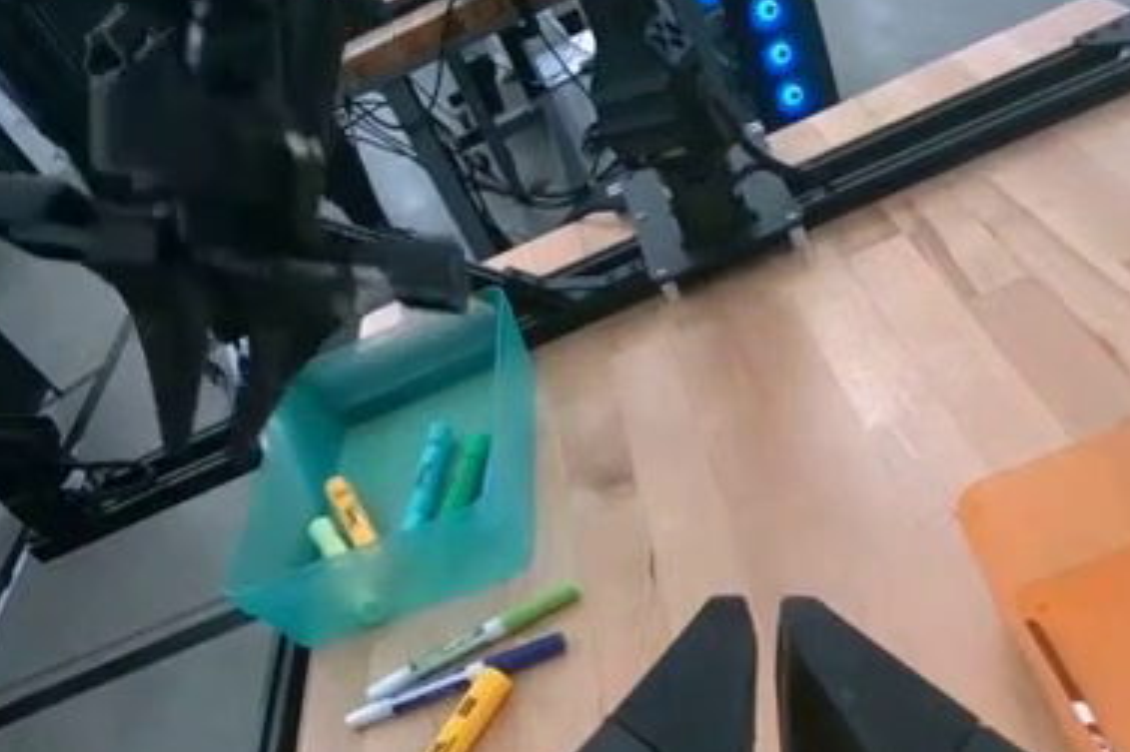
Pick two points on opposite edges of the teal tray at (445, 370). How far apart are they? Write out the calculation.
Actual span ≈ 19.8 cm
Opposite edges: (247, 522), (530, 424)
Apparent span = √((530 - 247)² + (522 - 424)²) = 299 px
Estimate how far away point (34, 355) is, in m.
3.826
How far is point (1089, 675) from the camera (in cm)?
42.0
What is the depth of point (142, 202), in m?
0.360
